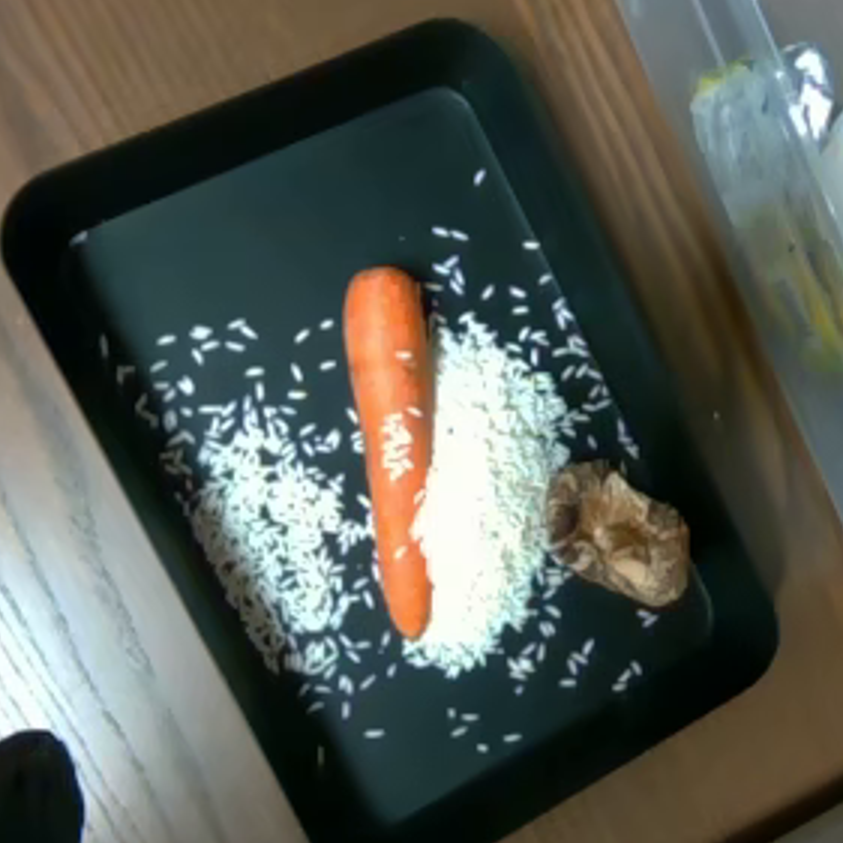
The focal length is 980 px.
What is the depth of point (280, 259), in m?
0.37
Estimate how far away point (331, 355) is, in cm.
37.2
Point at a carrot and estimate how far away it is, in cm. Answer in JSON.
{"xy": [385, 325], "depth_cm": 35.3}
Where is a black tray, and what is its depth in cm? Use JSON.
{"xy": [211, 223], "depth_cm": 36.3}
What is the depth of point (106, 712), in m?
0.35
